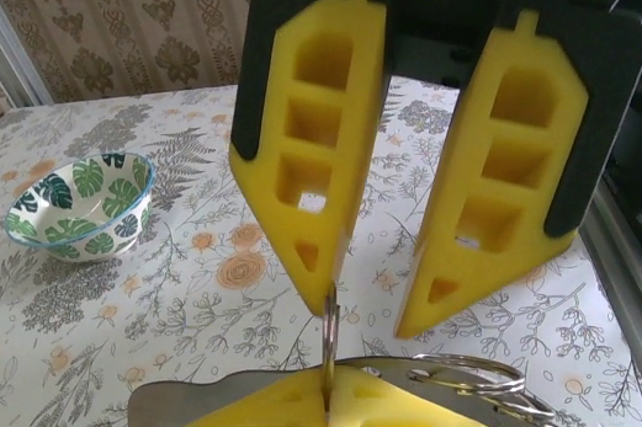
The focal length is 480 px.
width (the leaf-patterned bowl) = 0.118 m
